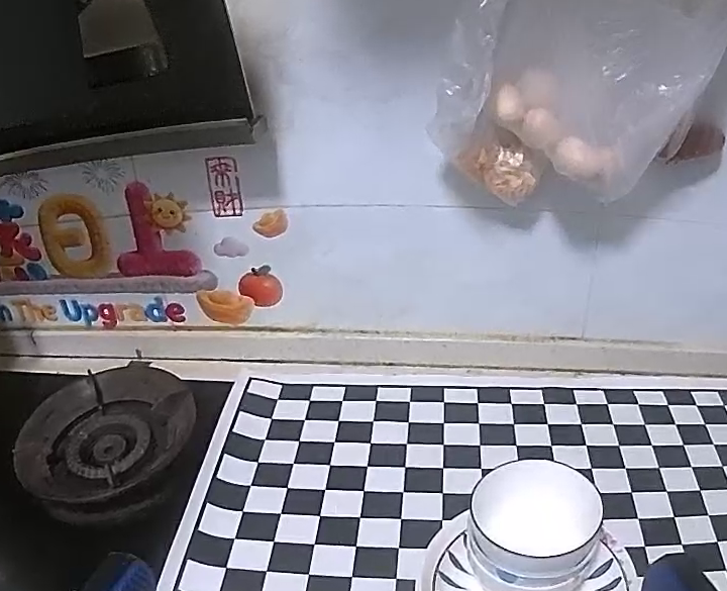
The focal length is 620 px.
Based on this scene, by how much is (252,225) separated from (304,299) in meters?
0.13

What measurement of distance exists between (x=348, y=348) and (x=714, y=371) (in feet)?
1.76

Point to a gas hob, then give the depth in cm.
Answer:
(96, 450), 72.5 cm

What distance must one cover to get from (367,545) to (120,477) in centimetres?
30.3

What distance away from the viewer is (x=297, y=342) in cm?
87.8

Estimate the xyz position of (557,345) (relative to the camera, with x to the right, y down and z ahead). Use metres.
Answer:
(0.267, 0.065, 0.824)

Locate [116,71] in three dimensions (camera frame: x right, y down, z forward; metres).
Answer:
(-0.275, -0.257, 0.626)

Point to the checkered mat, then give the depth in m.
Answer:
[392, 480], 0.685 m

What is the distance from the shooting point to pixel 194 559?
0.60 m

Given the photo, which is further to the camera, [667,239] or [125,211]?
[125,211]

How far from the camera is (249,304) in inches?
34.41

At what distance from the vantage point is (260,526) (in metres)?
0.63

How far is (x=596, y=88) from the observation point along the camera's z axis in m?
0.58

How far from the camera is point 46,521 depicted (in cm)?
64.1

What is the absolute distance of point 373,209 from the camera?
0.77 m

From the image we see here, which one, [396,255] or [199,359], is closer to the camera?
[396,255]

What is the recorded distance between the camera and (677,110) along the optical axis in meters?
0.56

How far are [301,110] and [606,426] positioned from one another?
54.0 centimetres

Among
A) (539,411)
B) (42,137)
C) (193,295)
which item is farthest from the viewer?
(193,295)
